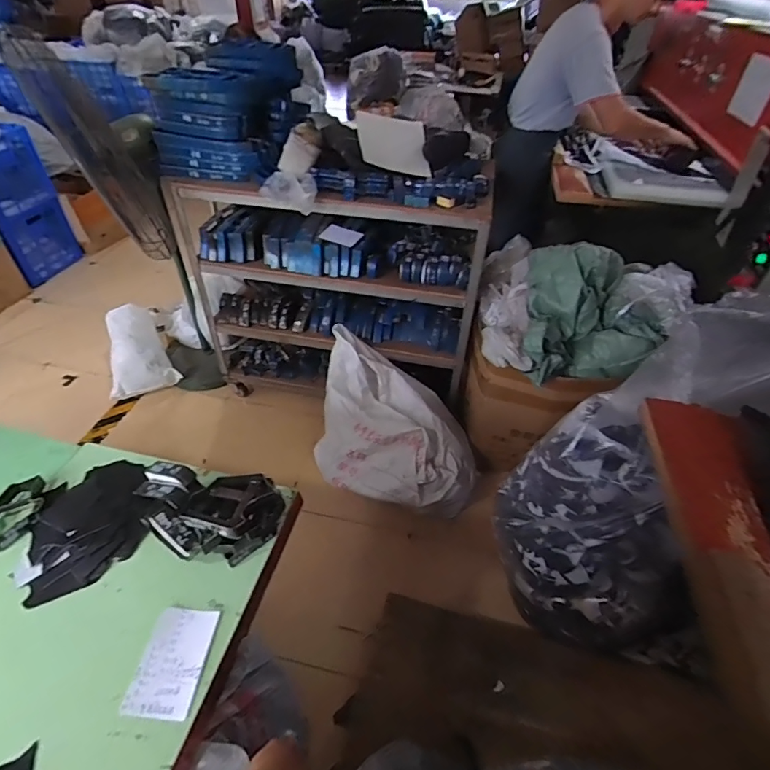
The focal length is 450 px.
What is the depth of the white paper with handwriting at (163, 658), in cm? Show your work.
Opposite edges: (190, 608), (149, 719)
Real span ~ 19.2 cm
Span in pixels = sqrt((190 - 149)**2 + (719 - 608)**2) = 118 px
Distance from the camera = focal length * real span / span in pixels = 450 * 19.2 / 118 = 73.2 cm
